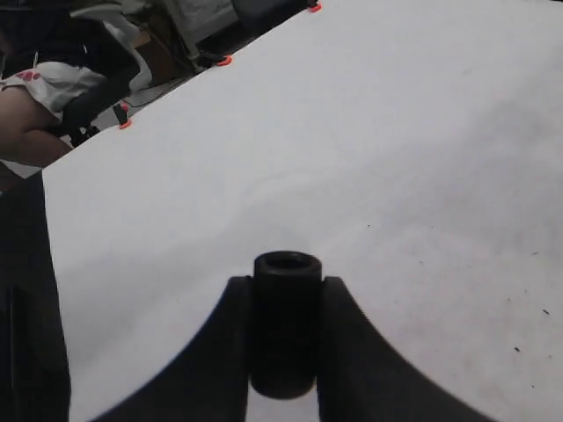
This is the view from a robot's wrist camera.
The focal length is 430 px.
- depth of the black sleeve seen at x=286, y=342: 109 mm
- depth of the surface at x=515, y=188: 327 mm
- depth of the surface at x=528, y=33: 444 mm
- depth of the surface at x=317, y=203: 387 mm
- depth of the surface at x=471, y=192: 338 mm
